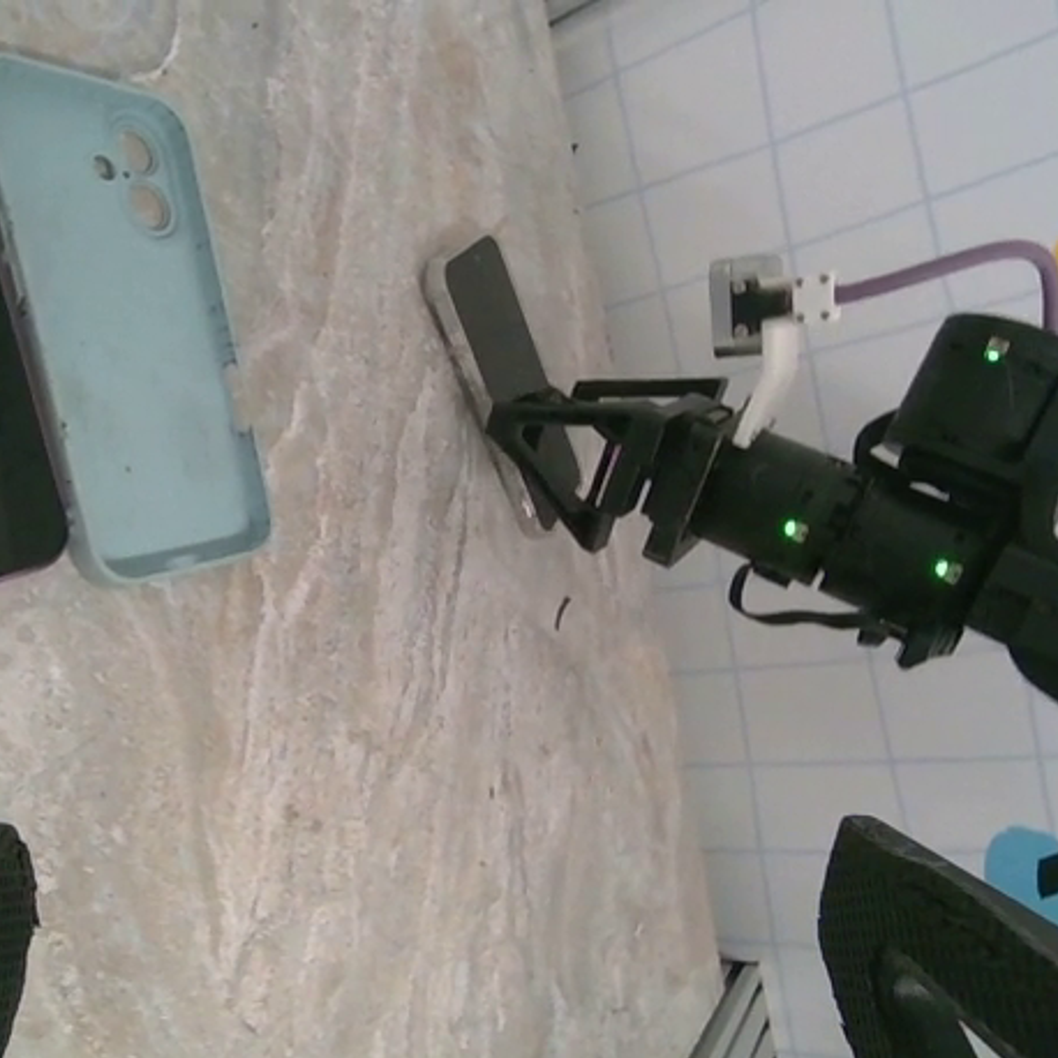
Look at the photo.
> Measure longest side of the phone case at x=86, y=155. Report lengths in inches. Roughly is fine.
about 6 inches
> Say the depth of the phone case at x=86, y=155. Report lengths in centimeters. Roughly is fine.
about 27 centimeters
